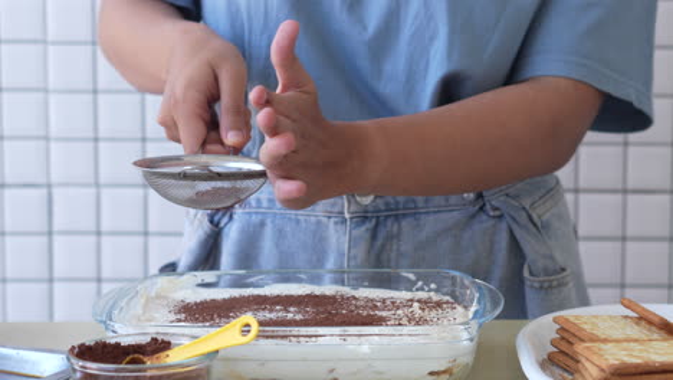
Q1. How far does the glass dish rim extend at its longest?
A1. 30.4 cm.

Q2. What is the distance between the yellow spoon at (x=204, y=343) and the glass dish rim at (x=327, y=328), measured point to point?
A2. 10.2 cm.

Q3. Distance of the fine mesh strainer from the lens?
A3. 101.8 cm.

